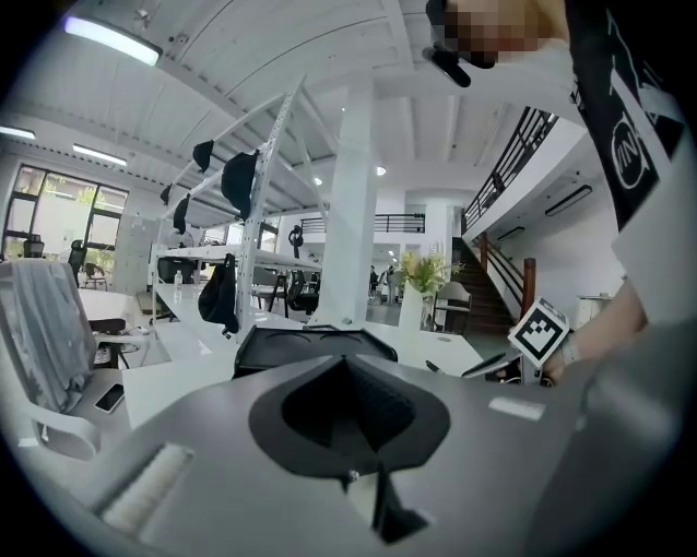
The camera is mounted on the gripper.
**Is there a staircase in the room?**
Yes, there is.

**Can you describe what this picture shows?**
A fisheye view of a bright white office or workshop, with a white shelf hung with black bags or caps, a chair with a grey cloth over it, flowers by a pillar, and a person's arm beside a cube with a black-and-white marker.

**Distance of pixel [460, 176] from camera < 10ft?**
Nope.

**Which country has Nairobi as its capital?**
Kenya

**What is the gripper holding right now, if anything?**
Nothing, it looks empty.

